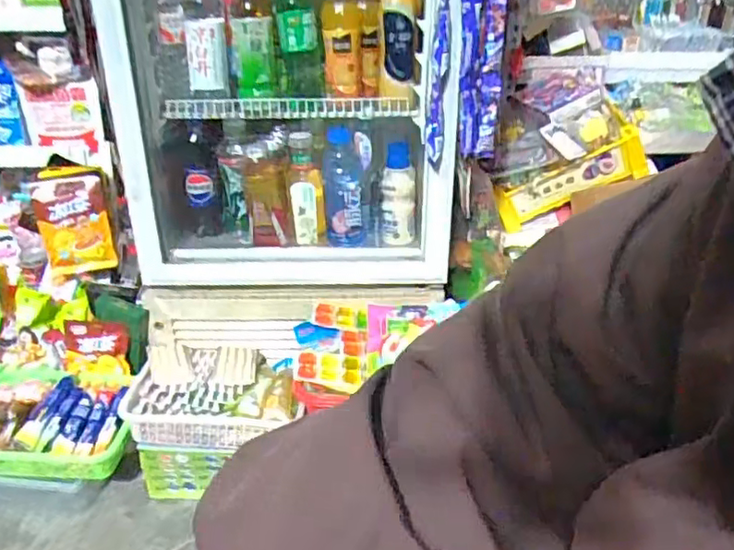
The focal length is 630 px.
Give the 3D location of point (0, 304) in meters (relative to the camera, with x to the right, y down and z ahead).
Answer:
(-0.694, 0.055, 1.199)

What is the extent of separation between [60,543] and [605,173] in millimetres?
1089

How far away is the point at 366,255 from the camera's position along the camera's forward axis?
1.071m

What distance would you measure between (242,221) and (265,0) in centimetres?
38.1

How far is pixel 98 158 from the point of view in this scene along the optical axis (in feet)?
3.792

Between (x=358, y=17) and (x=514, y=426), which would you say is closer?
(x=514, y=426)

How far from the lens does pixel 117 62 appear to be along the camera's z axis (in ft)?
2.977

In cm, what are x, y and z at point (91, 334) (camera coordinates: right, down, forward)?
(-45.7, 9.9, 105.4)

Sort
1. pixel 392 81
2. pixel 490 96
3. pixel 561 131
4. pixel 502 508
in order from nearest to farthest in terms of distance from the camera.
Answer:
pixel 502 508 → pixel 490 96 → pixel 392 81 → pixel 561 131

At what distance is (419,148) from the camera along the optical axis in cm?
109.4

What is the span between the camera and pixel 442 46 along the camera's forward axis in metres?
0.846

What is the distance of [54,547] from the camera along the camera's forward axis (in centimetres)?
89.8

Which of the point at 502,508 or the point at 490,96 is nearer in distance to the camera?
the point at 502,508

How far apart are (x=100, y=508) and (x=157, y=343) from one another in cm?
26.6

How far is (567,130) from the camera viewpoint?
3.796ft

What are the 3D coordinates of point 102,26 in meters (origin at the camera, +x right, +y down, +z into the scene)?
(-0.368, -0.345, 0.880)

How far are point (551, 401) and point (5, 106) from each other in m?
1.147

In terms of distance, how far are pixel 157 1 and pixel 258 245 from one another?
1.344 ft

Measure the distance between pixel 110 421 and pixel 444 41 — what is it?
2.424 ft

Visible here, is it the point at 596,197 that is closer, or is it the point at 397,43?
the point at 397,43

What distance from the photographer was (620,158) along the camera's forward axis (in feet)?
3.841

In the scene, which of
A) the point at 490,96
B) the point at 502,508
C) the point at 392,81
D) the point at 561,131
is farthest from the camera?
the point at 561,131

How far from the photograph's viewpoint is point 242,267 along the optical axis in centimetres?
105.5
